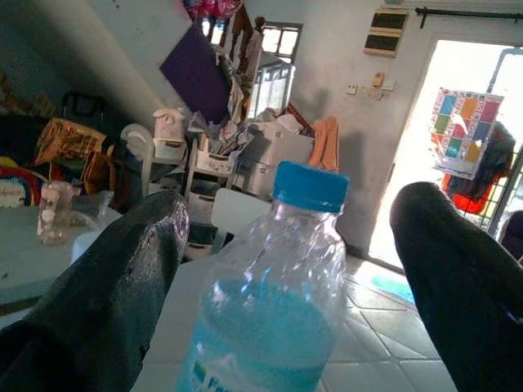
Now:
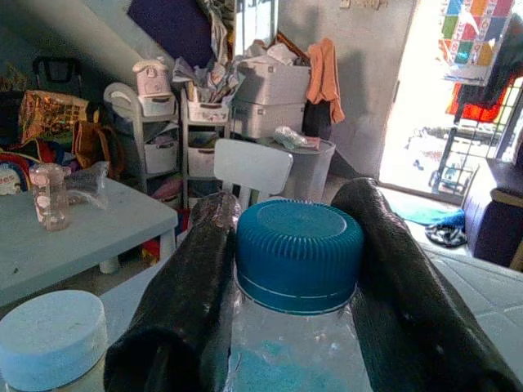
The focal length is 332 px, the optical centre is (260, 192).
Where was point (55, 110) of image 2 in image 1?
[73, 139]
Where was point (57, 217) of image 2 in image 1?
[56, 233]
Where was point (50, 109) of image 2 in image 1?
[69, 137]
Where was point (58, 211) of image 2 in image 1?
[58, 228]
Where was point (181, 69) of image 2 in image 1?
[197, 121]
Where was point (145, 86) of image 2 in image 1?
[161, 130]
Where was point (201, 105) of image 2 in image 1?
[209, 155]
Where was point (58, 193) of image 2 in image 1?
[63, 210]
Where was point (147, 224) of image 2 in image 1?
hidden
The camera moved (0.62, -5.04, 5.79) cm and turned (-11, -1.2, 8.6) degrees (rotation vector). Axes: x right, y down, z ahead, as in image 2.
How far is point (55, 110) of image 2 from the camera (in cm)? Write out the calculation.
Same point in image 1: (73, 139)
Lens distortion: small
Corrected for the turn = (73, 139) rotated by (11, 1.2, -8.6) degrees = (64, 102)
Parallax in x = 64 − 55 = 9 px, too small to triangulate
Depth ≈ 149.9 cm
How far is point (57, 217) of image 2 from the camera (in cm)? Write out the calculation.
Same point in image 1: (56, 233)
Lens distortion: small
Corrected for the turn = (56, 233) rotated by (11, 1.2, -8.6) degrees = (72, 198)
Parallax in y = 198 − 217 = -19 px
Pixels from centre = 198 − 192 = 6 px
Depth = (focal length × move down − pixels from centre × move ahead) / parallax = (332 × (-5.04) − 6 × 5.79) / (-19) = (-1673.28 − 34.74) / (-19) = -1708.02 / (-19) = 89.9 cm
